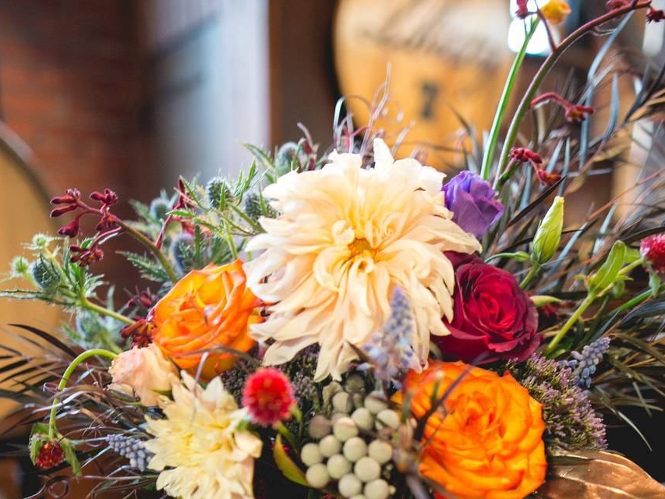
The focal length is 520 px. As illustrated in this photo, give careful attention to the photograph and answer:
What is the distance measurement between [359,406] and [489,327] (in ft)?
0.32

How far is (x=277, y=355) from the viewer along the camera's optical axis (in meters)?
0.31

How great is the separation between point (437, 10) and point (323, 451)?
54.8 inches

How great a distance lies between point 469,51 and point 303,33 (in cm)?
52

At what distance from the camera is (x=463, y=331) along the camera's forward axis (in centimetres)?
32

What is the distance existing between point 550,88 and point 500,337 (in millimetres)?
1536

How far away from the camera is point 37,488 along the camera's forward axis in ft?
1.67

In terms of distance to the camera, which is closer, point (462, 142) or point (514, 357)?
point (514, 357)

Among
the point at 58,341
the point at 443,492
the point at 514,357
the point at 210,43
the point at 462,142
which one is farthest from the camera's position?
the point at 210,43

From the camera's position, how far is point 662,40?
163 centimetres

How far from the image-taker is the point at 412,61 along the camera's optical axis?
53.8 inches

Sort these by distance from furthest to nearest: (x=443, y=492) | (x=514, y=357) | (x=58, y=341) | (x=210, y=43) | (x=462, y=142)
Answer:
(x=210, y=43)
(x=462, y=142)
(x=58, y=341)
(x=514, y=357)
(x=443, y=492)

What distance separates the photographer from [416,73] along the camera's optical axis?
4.53 feet

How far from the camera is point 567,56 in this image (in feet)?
5.68

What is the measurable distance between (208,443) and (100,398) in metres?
0.13

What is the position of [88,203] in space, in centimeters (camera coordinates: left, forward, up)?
(78, 169, 15)

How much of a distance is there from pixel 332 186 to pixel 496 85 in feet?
4.51

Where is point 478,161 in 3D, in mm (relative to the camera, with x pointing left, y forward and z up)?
(-154, 549, 93)

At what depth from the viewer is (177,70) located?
1.70 meters

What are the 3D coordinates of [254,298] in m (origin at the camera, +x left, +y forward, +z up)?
(0.05, 0.33, -0.03)

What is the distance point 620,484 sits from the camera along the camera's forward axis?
301mm

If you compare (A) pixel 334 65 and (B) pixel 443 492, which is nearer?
(B) pixel 443 492

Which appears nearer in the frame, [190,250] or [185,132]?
[190,250]
